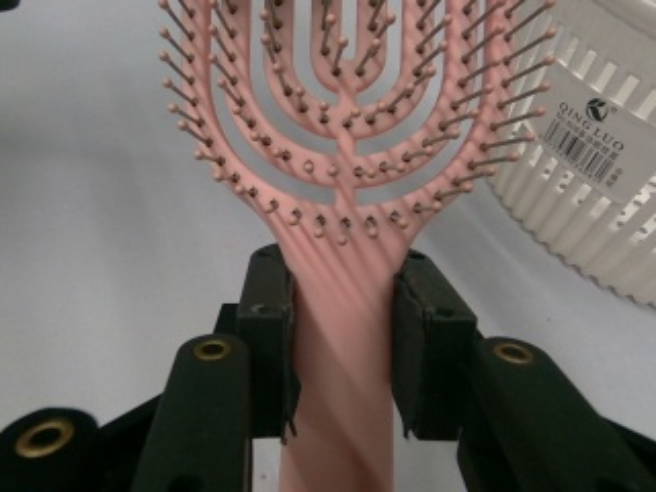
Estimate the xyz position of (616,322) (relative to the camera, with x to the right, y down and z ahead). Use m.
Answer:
(0.116, 0.031, 0.189)

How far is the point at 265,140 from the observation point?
0.271 feet

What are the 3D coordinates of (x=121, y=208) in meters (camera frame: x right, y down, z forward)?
(-0.099, -0.018, 0.207)

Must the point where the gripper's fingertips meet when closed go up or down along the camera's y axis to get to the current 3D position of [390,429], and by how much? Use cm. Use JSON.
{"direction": "down", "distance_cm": 3.1}

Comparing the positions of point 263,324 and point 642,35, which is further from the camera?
point 642,35

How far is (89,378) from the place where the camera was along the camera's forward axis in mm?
159

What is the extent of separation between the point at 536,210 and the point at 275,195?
149mm

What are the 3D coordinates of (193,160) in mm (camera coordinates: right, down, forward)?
(-70, -45, 228)

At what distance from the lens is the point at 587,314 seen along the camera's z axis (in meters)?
0.190

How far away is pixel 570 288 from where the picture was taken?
0.197m

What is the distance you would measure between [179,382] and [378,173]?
2.02 inches

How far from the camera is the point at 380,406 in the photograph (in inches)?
3.54

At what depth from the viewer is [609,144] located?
0.155 meters

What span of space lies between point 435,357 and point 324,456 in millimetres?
32

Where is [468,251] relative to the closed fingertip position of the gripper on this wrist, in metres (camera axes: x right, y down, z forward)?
(0.063, -0.004, 0.092)

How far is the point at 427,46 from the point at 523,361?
0.055m

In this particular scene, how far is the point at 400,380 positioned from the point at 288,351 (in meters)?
0.024

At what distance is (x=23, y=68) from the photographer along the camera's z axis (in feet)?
0.879

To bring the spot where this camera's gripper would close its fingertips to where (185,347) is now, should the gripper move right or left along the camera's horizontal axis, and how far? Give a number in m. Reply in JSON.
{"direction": "left", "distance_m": 0.022}

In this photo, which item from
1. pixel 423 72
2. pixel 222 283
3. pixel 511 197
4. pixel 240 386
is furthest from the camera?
pixel 511 197

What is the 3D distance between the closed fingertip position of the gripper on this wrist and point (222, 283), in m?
0.087

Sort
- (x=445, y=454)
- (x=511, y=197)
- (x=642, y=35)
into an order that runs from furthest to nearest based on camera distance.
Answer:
(x=511, y=197) > (x=445, y=454) > (x=642, y=35)

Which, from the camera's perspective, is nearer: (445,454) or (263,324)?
(263,324)

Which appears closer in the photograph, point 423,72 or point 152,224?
point 423,72

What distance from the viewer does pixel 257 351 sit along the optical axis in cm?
7.4

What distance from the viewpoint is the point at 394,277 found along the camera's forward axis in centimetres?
9.0

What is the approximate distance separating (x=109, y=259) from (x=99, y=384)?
0.186ft
